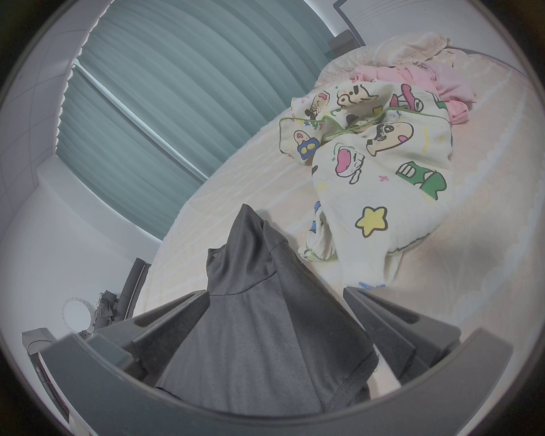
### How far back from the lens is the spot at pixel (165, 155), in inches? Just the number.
51.2

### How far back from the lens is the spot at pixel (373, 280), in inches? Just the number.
2.9

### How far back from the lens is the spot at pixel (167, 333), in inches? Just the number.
1.8

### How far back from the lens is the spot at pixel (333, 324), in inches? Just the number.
3.3

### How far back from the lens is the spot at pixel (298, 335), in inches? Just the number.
3.6

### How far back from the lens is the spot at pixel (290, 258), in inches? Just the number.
5.5

